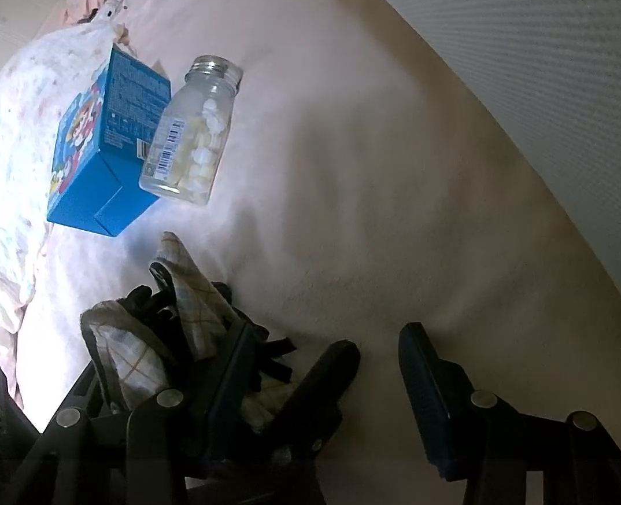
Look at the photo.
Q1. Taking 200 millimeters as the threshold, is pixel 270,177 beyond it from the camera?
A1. nope

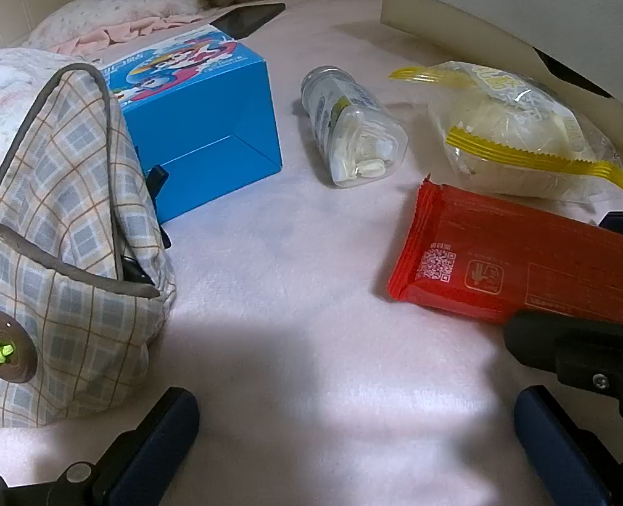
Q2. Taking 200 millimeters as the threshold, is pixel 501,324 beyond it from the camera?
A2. nope

